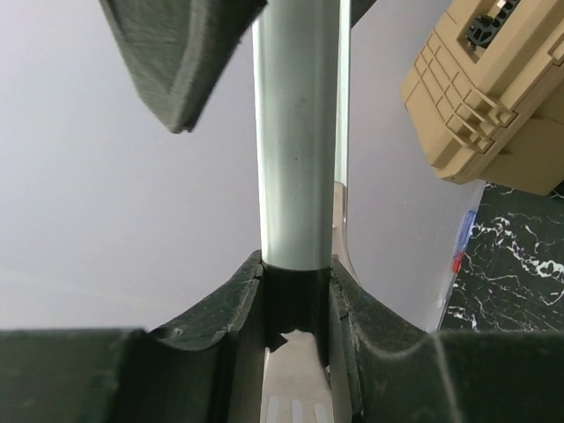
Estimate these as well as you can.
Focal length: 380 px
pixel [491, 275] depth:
610mm
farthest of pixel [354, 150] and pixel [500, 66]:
pixel [354, 150]
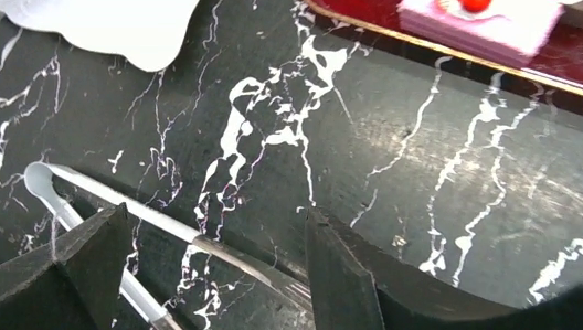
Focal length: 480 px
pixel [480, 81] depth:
264mm
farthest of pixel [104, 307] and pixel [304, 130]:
pixel [304, 130]
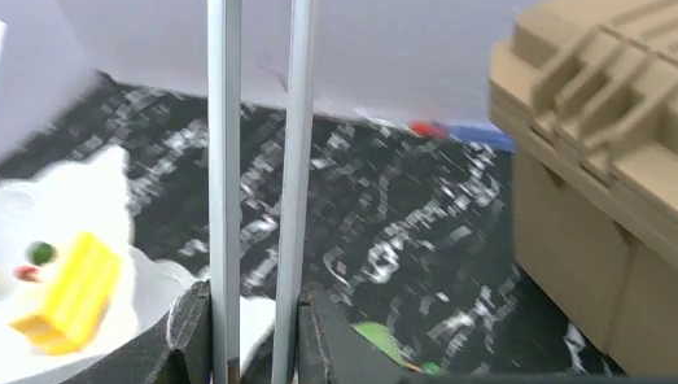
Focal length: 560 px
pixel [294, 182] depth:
121mm
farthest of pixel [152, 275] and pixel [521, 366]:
pixel [152, 275]
